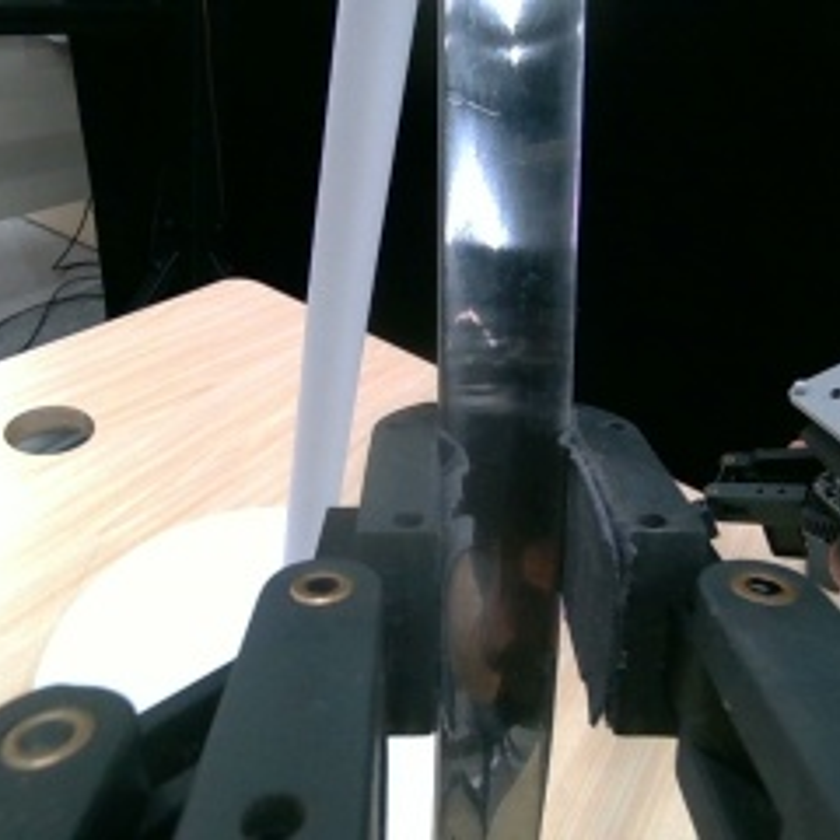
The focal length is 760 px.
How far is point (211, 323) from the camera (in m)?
0.59
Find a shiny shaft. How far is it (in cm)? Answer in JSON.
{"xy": [512, 40], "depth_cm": 8.6}
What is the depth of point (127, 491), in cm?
42.5
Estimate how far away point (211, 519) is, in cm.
40.1
